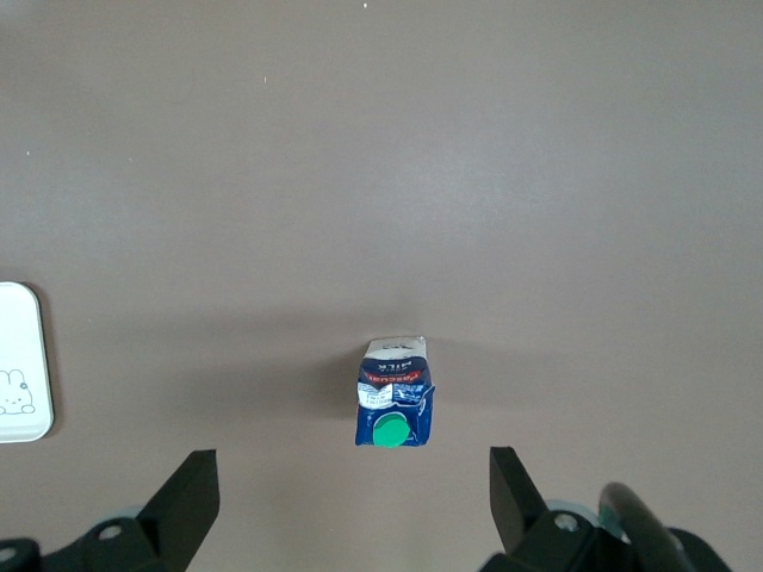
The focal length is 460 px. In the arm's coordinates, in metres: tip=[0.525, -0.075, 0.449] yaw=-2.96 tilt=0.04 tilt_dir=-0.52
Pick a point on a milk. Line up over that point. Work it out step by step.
Milk: pixel (397, 406)
Where the gripper would land: (384, 303)
Gap right in the image ≈ 0.016 m
Gap up in the image ≈ -0.073 m
Image right, in the arm's axes = (cos(yaw), sin(yaw)) = (cos(-2.96), sin(-2.96)) = (-0.984, -0.181)
Image up, in the arm's axes = (-sin(yaw), cos(yaw)) = (0.181, -0.984)
Move = gap right · image right + gap up · image up = 0.016 · (-0.984, -0.181) + (-0.073) · (0.181, -0.984) = (-0.029, 0.069) m
New position = tip + move = (0.525, -0.075) + (-0.029, 0.069) = (0.496, -0.006) m
Length of the move = √((-0.029)² + 0.069²) = 0.075 m
Lined up before the move (within 0.02 m)? 0.075 ≥ 0.02, so no
